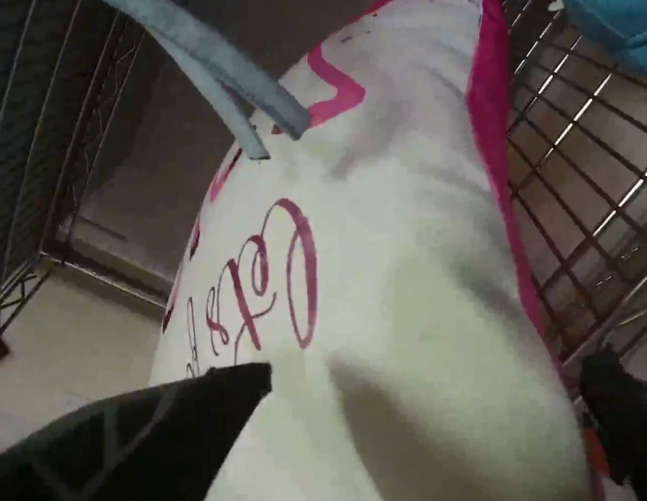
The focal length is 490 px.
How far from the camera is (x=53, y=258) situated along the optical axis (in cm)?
70.6

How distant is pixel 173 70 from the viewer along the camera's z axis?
2.364 ft

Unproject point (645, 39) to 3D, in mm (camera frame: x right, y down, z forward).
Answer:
(133, -91, 177)

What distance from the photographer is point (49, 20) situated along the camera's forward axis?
39.1cm

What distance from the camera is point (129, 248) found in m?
0.882

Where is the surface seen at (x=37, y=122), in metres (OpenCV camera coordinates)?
(-0.277, -0.121, 0.474)

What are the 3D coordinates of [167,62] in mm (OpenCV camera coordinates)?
(-230, -270, 716)

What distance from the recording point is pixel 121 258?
894 millimetres

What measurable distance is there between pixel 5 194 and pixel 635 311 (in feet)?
1.781

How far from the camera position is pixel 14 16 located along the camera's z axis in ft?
1.108

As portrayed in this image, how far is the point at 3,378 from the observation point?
985mm

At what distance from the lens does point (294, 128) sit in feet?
0.505

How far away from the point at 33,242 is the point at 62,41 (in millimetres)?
306

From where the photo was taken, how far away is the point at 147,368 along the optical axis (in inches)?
36.75

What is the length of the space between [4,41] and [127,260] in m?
0.588
